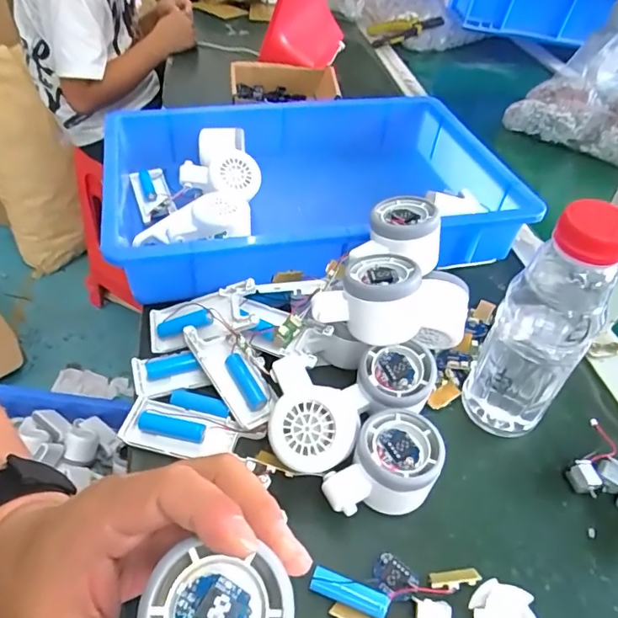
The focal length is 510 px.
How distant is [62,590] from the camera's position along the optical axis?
0.215m

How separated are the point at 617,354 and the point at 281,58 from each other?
0.664 metres

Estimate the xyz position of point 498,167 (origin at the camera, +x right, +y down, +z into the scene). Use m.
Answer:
(0.210, -0.156, 0.567)

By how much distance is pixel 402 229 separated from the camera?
416 mm

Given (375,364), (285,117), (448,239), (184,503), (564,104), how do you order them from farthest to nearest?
1. (564,104)
2. (285,117)
3. (448,239)
4. (375,364)
5. (184,503)

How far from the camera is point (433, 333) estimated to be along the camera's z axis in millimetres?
443

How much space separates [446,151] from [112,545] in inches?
24.10

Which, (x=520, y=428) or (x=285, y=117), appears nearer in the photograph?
(x=520, y=428)

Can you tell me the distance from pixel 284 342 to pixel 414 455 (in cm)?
14.1

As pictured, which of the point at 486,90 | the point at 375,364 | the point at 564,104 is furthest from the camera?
the point at 486,90

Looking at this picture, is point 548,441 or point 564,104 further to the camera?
point 564,104

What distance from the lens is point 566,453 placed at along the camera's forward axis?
0.405 m

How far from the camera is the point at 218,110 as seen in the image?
636 millimetres

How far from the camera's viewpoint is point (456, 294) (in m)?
0.444

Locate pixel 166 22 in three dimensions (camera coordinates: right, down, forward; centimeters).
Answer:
(-26.7, -53.6, 95.7)

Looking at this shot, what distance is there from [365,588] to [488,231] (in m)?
0.356

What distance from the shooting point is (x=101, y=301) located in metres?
1.457

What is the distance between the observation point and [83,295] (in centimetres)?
150.3

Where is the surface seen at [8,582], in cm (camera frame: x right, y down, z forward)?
(-13.0, 11.8, 22.2)

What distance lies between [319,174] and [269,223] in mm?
96

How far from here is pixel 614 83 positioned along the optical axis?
75.4 cm

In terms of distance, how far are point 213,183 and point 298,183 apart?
18.1cm

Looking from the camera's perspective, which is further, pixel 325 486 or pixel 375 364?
pixel 375 364
